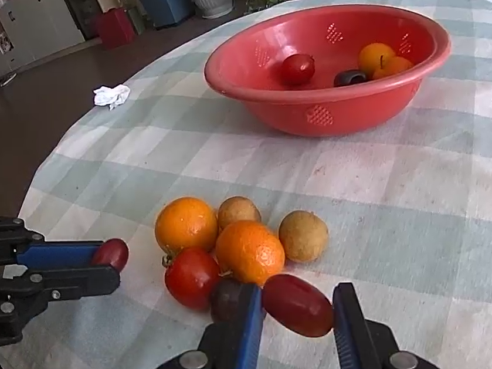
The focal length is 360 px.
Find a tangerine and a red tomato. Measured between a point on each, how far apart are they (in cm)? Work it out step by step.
Tangerine: pixel (250, 251), depth ≈ 17.4 cm
Red tomato: pixel (192, 276), depth ≈ 17.7 cm
Difference in the image plane ≈ 3.4 cm
Depth difference = 17.7 − 17.4 = 0.3 cm
Total distance = √(difference in the image plane² + depth difference²) = √(3.4² + 0.3²) = 3.4 cm
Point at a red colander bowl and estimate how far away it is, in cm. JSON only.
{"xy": [240, 69], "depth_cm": 30.3}
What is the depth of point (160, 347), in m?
0.18
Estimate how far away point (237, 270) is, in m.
0.18
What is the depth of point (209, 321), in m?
0.19
